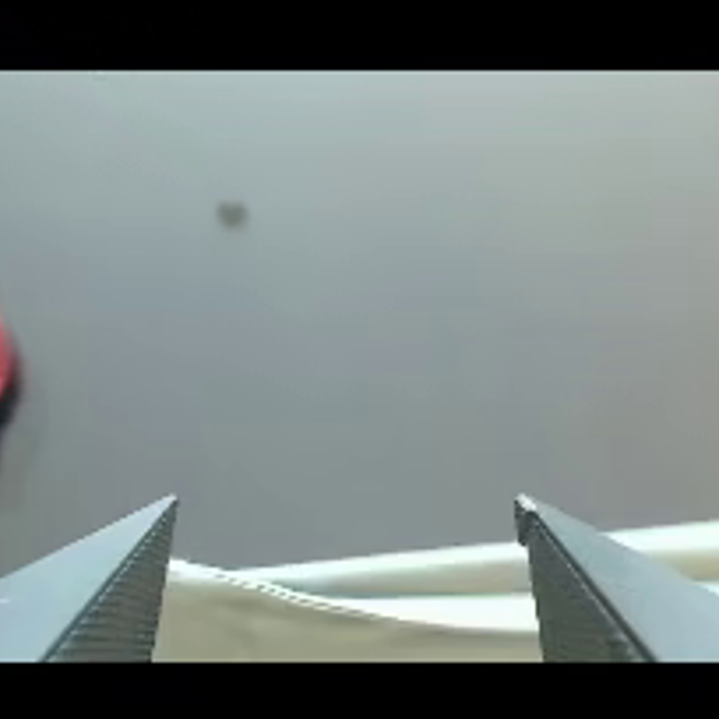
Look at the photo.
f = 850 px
<question>which one is more distant the spot at (555, 495) or the spot at (456, 135)</question>
<answer>spot at (456, 135)</answer>
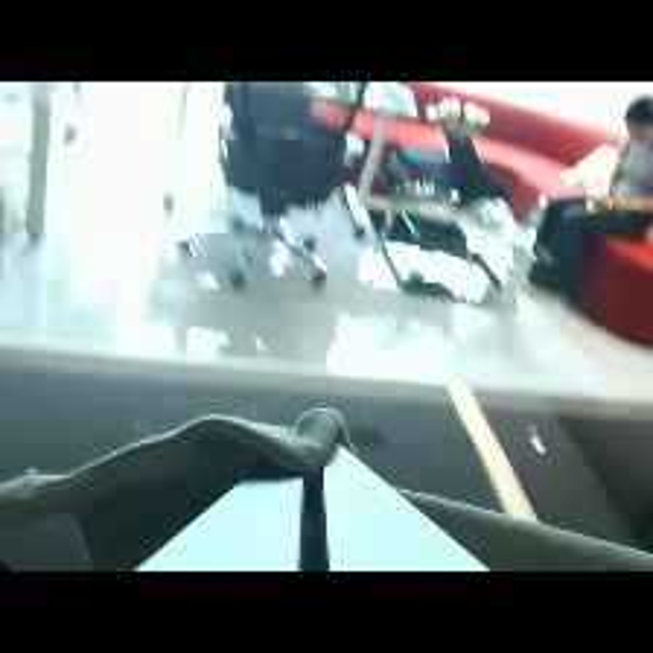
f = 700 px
<question>which one is more distant the spot at (214, 345) or the spot at (59, 383)</question>
<answer>spot at (214, 345)</answer>
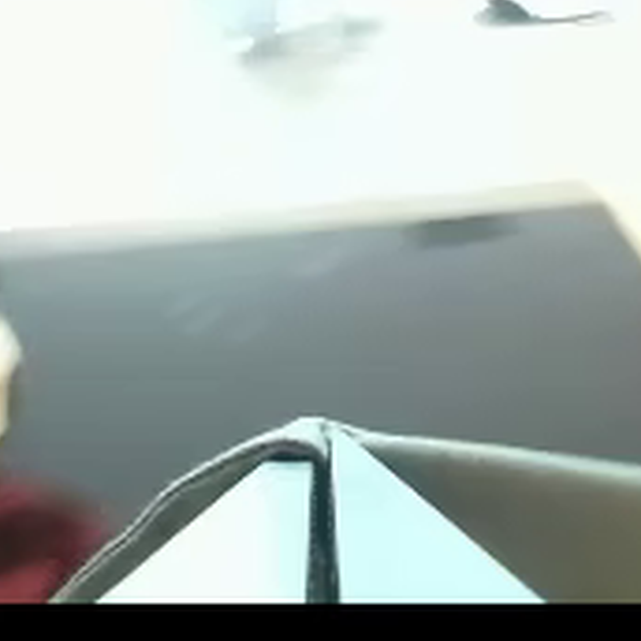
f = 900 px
<question>which one is more distant the spot at (39, 139) or the spot at (39, 296)</question>
<answer>spot at (39, 139)</answer>
